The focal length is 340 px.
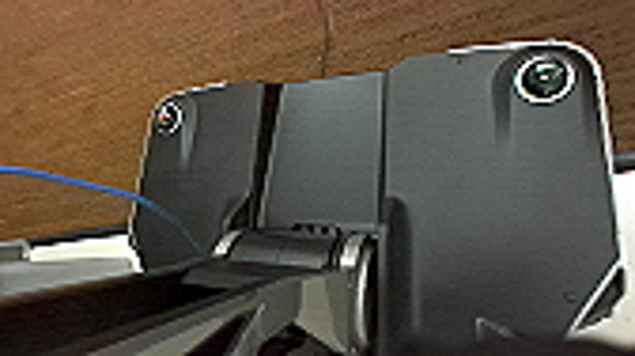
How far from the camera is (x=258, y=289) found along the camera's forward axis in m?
0.215

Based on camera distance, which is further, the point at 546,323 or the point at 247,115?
the point at 247,115

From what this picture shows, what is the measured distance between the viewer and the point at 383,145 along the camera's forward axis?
459mm

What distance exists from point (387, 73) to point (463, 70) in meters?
0.093

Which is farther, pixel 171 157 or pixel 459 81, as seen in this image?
pixel 171 157

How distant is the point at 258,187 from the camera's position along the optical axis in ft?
1.630

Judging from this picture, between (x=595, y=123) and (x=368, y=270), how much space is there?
284 millimetres

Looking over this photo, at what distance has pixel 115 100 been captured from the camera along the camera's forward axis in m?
1.017

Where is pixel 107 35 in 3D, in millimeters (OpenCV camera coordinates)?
(-637, -433, 1039)

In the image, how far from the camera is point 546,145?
0.370 meters

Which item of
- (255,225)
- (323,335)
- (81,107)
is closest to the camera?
(323,335)

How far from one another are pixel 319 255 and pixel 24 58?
142.1 cm

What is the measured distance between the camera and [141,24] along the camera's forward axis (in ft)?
3.213

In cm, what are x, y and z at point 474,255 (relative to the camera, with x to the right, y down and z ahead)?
(17.2, 8.5, 37.3)

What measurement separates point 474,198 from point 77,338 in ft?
1.225

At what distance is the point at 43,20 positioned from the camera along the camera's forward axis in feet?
3.804

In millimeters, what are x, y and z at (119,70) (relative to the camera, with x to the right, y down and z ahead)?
(-584, -319, 1008)

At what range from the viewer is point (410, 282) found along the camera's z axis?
0.383 meters

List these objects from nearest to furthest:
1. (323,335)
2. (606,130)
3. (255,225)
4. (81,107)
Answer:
(323,335), (606,130), (255,225), (81,107)

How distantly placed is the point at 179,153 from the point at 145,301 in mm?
355

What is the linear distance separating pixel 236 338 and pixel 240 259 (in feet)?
0.595

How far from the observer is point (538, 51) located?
388mm

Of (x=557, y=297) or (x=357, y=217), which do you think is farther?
(x=357, y=217)
